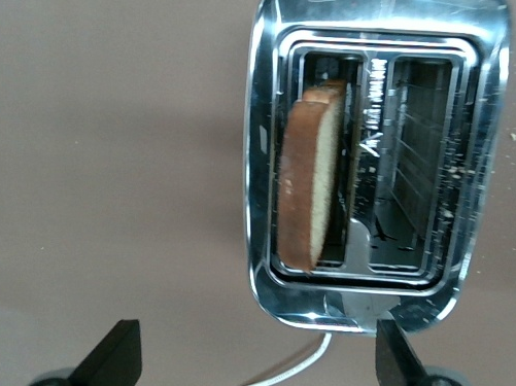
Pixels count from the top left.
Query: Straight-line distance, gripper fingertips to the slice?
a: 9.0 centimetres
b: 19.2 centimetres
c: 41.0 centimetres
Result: a
